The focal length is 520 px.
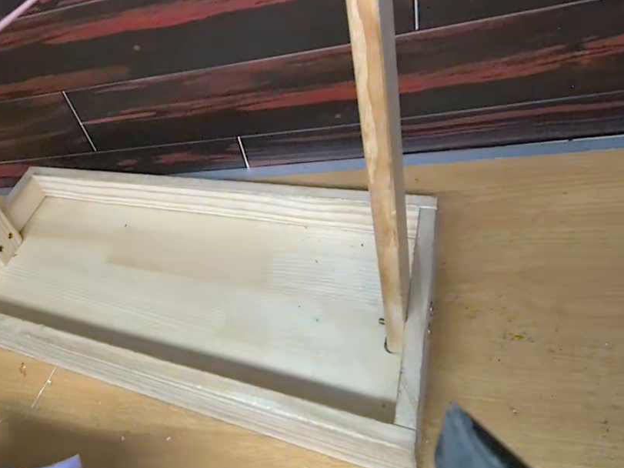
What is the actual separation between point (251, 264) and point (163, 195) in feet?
0.496

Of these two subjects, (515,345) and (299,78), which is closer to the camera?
(515,345)

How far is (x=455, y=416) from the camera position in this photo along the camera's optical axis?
10.9 cm

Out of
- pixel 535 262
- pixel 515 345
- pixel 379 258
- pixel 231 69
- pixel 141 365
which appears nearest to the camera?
pixel 379 258

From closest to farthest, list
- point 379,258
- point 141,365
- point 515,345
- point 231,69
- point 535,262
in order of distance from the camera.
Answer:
point 379,258 < point 141,365 < point 515,345 < point 535,262 < point 231,69

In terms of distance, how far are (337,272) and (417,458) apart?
7.18 inches

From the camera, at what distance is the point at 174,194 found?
645 mm

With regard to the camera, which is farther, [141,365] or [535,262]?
[535,262]

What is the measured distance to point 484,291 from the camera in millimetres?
558

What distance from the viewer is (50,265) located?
24.95 inches

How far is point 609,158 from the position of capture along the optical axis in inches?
25.40

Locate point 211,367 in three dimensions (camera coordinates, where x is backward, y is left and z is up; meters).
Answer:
(-0.527, 0.102, -0.122)

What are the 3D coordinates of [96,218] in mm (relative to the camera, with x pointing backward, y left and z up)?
(-677, 297, 16)

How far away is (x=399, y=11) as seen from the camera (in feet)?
1.833

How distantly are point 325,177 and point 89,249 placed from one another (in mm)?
321

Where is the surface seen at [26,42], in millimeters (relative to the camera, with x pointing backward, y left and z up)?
(-587, 369, 231)

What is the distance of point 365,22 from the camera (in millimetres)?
283

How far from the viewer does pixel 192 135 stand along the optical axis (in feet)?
2.275

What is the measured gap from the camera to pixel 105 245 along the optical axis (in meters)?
0.645

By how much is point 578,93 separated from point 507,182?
0.112 m

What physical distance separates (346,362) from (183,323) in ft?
0.559

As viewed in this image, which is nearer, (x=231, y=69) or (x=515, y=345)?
(x=515, y=345)

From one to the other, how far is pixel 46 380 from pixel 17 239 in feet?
0.724
